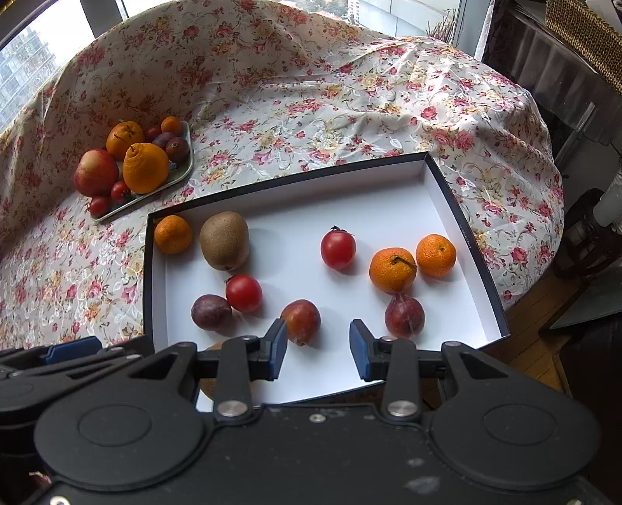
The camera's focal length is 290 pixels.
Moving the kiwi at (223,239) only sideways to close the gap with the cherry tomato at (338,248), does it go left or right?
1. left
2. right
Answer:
2.
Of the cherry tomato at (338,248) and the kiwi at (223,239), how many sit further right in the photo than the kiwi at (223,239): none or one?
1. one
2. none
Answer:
1.
